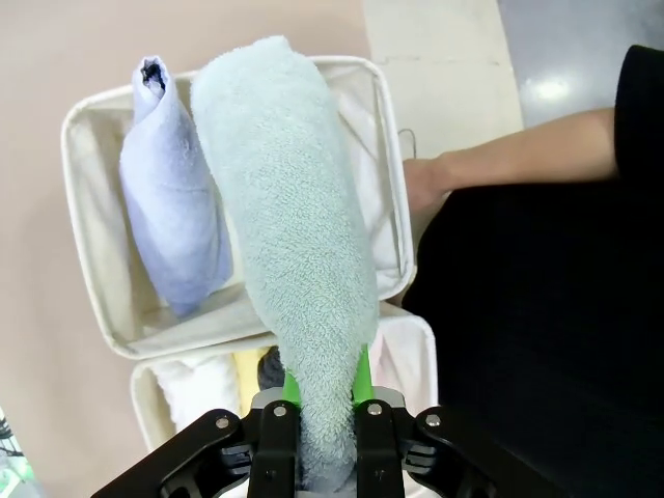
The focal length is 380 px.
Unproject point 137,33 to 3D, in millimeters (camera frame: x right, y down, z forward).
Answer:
(-229, -264, 345)

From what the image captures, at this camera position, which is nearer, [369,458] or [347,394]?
[369,458]

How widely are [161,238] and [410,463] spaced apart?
0.917 ft

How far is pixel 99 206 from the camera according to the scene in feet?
0.91

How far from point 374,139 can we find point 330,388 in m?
0.30

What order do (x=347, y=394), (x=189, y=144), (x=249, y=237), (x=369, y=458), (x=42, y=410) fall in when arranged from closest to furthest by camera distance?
(x=369, y=458), (x=347, y=394), (x=249, y=237), (x=189, y=144), (x=42, y=410)

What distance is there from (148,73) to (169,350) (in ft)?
0.70

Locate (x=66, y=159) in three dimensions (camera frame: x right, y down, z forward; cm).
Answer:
(-20.8, -7.7, 23.7)

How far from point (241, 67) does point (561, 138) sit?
0.31 meters

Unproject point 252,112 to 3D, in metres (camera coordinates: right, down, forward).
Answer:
(-0.036, -0.066, 0.160)

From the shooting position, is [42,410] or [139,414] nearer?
[139,414]

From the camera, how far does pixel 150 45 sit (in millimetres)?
352

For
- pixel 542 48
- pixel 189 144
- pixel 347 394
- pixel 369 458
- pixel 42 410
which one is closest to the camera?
pixel 369 458

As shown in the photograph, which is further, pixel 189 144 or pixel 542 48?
pixel 542 48

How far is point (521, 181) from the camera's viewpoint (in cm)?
37.8

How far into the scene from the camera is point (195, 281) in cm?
35.3

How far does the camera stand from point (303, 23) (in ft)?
1.28

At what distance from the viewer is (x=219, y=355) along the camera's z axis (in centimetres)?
29.8

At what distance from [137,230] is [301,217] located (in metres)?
0.24

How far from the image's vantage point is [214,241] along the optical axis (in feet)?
1.12

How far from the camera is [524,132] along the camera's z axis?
14.32 inches

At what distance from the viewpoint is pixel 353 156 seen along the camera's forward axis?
1.331 feet

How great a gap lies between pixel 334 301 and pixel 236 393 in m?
0.27
